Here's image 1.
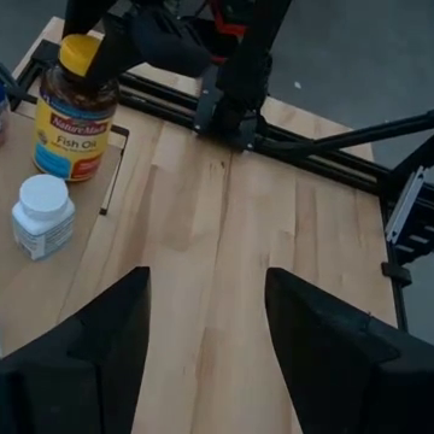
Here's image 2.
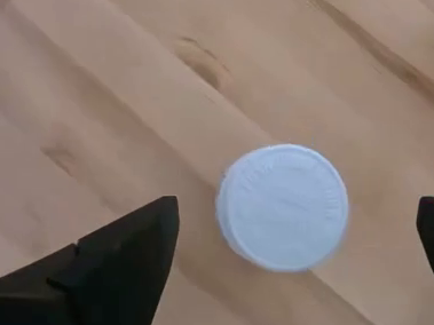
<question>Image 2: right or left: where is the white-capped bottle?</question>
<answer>right</answer>
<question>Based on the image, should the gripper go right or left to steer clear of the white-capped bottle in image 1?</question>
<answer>right</answer>
